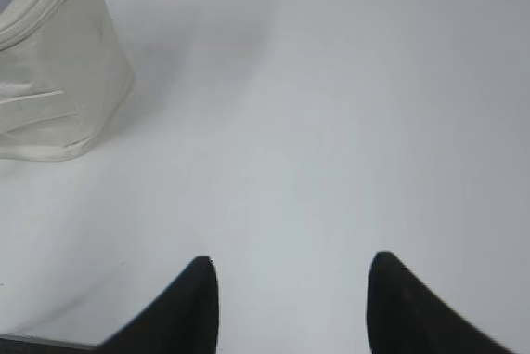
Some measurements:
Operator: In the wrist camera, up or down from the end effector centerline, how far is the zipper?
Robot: 6.1 cm up
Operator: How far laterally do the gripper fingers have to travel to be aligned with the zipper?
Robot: 17.5 cm to the left
